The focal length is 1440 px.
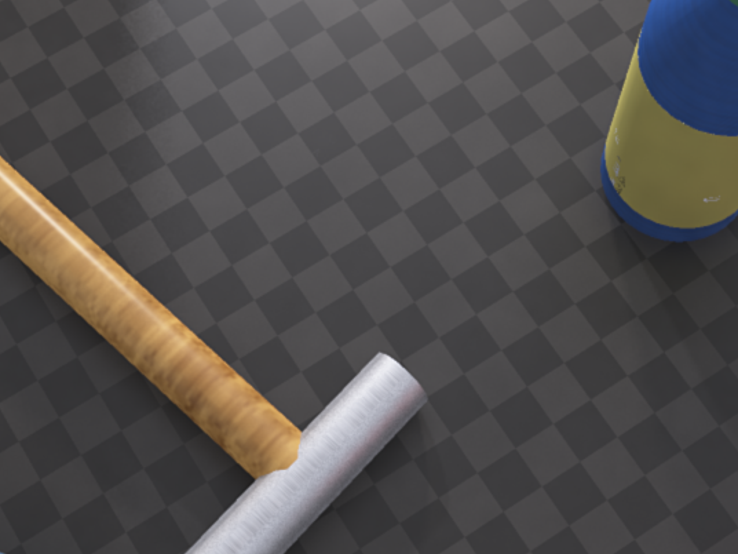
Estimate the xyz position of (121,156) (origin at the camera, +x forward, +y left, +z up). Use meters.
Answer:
(0.608, 0.104, 0.051)

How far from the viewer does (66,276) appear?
1.851 feet

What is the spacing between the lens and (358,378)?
0.551m

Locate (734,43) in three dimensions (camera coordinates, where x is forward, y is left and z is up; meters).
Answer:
(0.465, -0.119, 0.076)

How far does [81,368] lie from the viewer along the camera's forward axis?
1.890 feet

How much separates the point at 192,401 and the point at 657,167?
19.7cm

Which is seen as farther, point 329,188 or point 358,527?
point 329,188

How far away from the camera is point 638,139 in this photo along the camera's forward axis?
0.535m

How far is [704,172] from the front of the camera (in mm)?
526

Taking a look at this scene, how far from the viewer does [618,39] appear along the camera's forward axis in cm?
62.3

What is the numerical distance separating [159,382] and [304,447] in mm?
63

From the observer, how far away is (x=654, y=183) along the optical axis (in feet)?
1.802

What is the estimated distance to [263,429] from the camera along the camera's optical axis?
0.540 m

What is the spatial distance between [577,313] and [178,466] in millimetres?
171

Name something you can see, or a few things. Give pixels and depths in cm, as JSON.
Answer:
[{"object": "hammer", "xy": [192, 376], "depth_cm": 54.8}, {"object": "bottle", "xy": [712, 90], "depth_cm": 47.8}]

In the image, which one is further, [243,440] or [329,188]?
[329,188]

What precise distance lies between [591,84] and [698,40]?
145 mm
